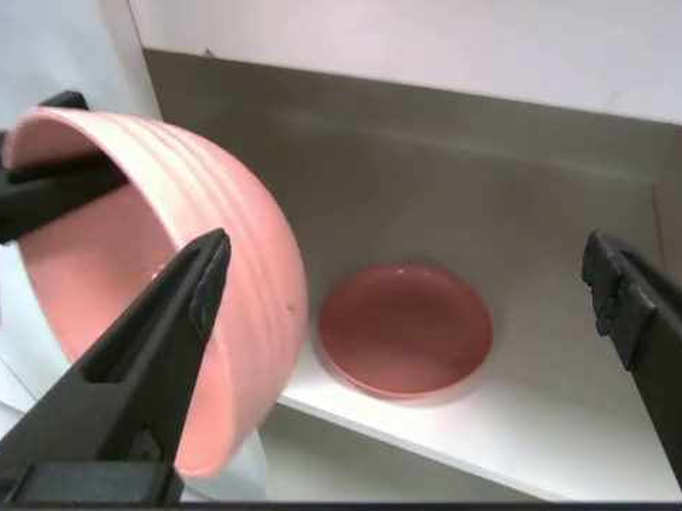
camera to the cabinet shelf at (x=564, y=412) distance pls
In inches, please. Roughly is fine. Leave out the unit.
Answer:
14
Camera distance of the pink plate at (x=405, y=330) (inches)? Roughly is fine. Leave out the unit.
Answer:
17
How far away from the viewer does pixel (x=596, y=43) sit (inches)? Roughly is fine. Leave out the unit.
Answer:
5
What depth does the camera see pixel (x=256, y=277) at (inches)? Roughly is fine. Leave out the unit.
Answer:
7
I'd like the distance from the camera to pixel (x=444, y=317). In inches, please. Roughly is fine. Leave out the unit.
Answer:
17
Could you estimate how far pixel (x=91, y=63) is from the camera (inches)? Roughly is fine. Leave out the unit.
Answer:
9
How far from the camera would you say pixel (x=2, y=30) is (inches)? Roughly is fine. Leave out the unit.
Answer:
9
